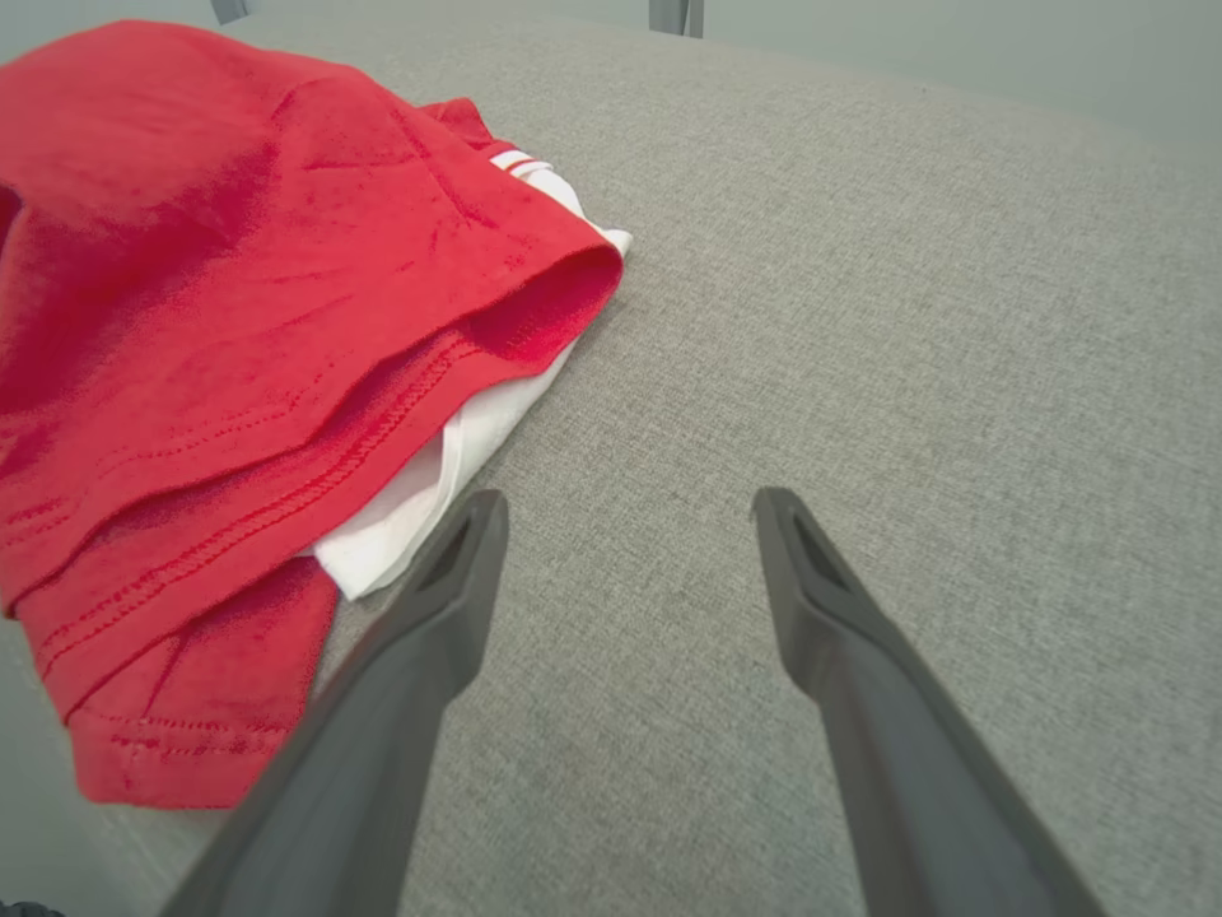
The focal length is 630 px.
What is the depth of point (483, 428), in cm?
16.8
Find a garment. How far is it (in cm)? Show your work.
Pixel: (271, 271)
Edge pixels: (0, 588), (372, 81)
Size in pixels = sqrt((372 - 0)^2 + (588 - 81)^2) = 629 px
Real size: about 17.9 cm
Depth = focal length * real size / size in pixels = 630 * 17.9 / 629 = 17.9 cm
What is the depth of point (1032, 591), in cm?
13.8
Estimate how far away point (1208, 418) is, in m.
0.161
